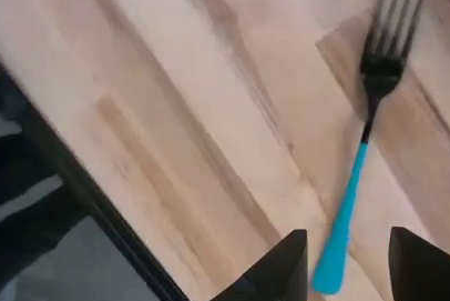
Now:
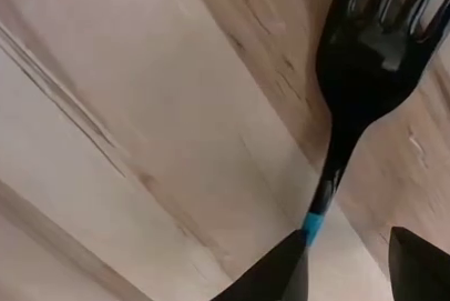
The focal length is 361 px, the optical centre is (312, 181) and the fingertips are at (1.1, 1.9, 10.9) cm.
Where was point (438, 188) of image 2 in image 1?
[425, 137]
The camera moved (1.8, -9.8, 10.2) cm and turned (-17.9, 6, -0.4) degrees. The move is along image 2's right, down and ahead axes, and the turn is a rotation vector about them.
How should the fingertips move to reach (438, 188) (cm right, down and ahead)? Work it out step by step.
Match in image 1: (425, 137)
Lens distortion: small
Corrected for the turn = (425, 137) rotated by (17.9, -6, 0.4) degrees = (393, 18)
Shift in y = 18 − 188 = -170 px
Pixels from centre = 18 − 181 = -163 px
Depth = (focal length × move down − pixels from centre × move ahead) ÷ shift = (361 × (-9.8) − (-163) × 10.2) ÷ (-170) = (-3537.8 − (-1662.6)) ÷ (-170) = -1875.2 ÷ (-170) = 11.0 cm
Right of the camera = (x − centre x) × depth ÷ focal length = (438 − 312) × 11.0 ÷ 361 = 3.8 cm
Down from the camera = (y − centre y) × depth ÷ focal length = (188 − 181) × 11.0 ÷ 361 = 0.2 cm
Offset = (right, down, depth) − fingertips = (3.8, 0.2, 11.0) − (1.1, 1.9, 10.9) = (2.7, -1.7, 0.1) cm
Would closing now pinch that exact spot? maybe
